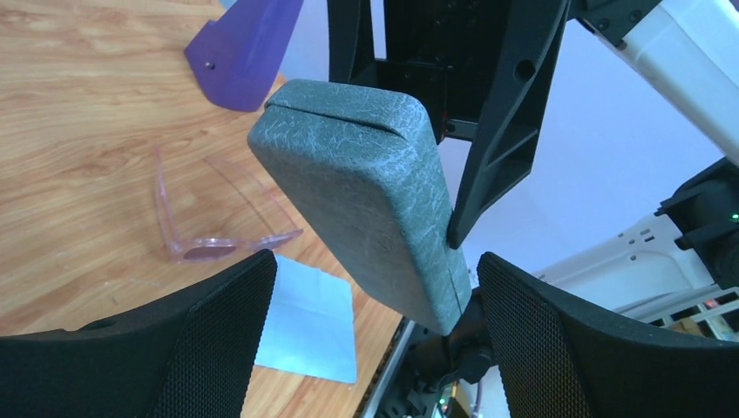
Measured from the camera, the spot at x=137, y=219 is 361 mm away.
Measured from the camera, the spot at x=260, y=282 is 133 mm away.
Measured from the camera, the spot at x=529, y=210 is 690 mm away.
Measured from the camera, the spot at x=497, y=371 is 619 mm away.
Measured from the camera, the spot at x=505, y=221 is 716 mm away.
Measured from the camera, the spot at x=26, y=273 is 280 mm away.
